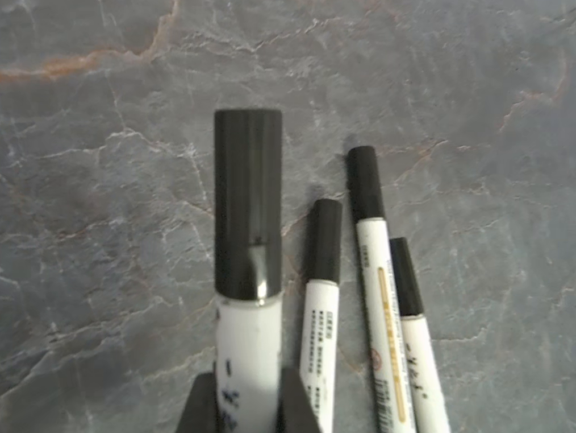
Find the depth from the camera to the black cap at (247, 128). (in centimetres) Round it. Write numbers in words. Seven centimetres.
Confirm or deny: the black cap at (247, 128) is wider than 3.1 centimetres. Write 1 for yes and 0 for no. 0
